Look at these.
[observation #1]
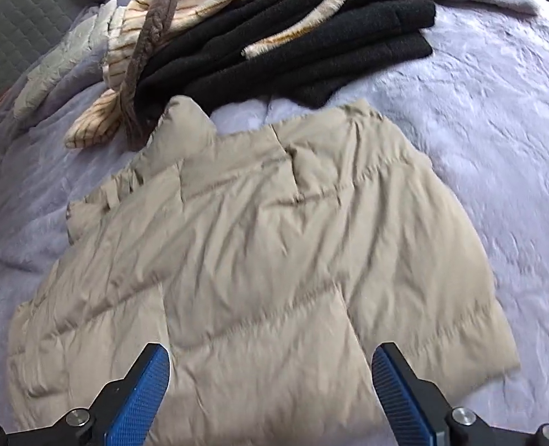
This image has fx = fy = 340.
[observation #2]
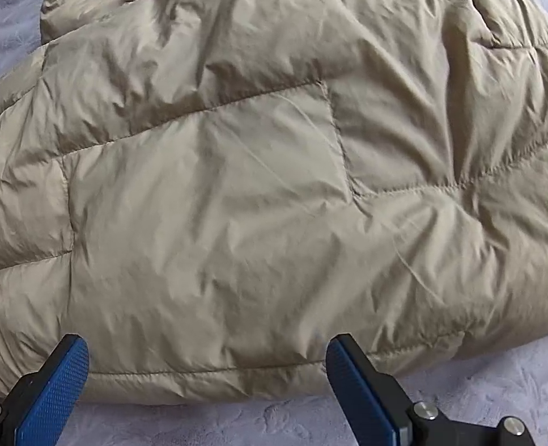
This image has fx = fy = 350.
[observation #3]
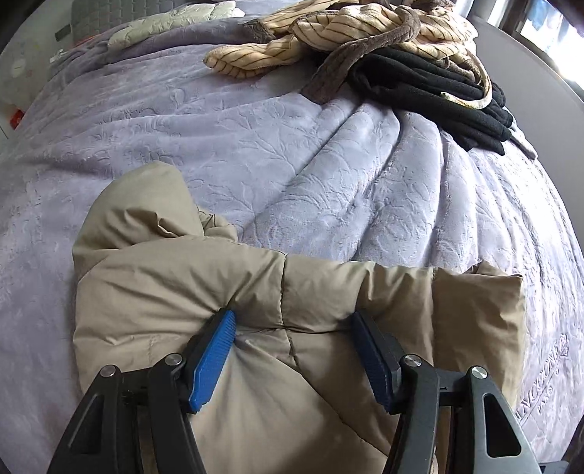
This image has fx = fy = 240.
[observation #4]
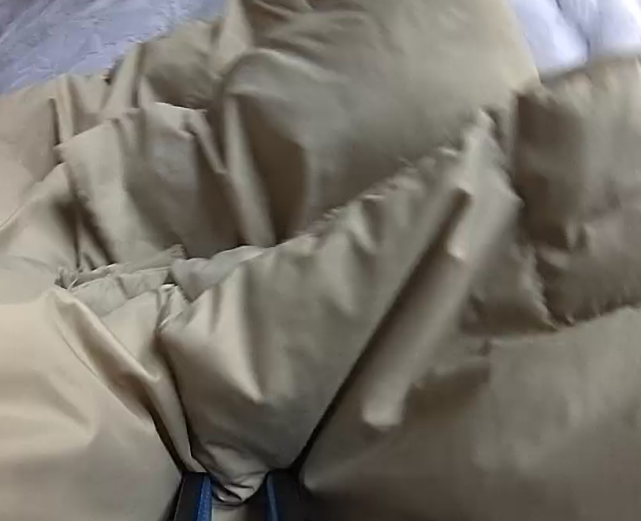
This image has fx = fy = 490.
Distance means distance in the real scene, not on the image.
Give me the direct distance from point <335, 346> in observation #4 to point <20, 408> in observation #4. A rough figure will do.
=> 70 millimeters
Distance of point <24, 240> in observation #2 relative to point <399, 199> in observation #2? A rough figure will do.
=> 208 millimeters
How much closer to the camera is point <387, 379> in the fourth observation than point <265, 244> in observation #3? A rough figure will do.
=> 60 millimeters
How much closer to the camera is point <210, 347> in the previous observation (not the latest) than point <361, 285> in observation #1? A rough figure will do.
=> 107 millimeters
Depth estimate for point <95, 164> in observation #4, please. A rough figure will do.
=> 158 millimeters
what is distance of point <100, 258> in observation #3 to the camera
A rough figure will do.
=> 107 millimeters
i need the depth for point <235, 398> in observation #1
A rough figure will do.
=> 182 millimeters
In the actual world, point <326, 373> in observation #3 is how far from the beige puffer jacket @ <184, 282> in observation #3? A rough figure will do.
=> 83 millimeters
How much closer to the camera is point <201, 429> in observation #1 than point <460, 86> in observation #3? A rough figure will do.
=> 77 millimeters
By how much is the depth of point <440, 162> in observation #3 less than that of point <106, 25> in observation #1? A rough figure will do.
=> 569 millimeters
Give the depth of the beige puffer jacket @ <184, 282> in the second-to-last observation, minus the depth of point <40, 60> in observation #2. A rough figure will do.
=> -87 millimeters
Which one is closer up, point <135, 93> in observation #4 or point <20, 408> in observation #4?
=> point <20, 408> in observation #4
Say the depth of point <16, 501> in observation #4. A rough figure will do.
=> 76 millimeters
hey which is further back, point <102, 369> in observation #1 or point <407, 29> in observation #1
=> point <407, 29> in observation #1
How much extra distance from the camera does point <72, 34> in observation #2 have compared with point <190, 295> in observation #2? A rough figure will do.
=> 33 millimeters
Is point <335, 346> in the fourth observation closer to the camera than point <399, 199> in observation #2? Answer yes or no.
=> yes
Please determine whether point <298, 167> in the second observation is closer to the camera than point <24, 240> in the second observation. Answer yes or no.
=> yes
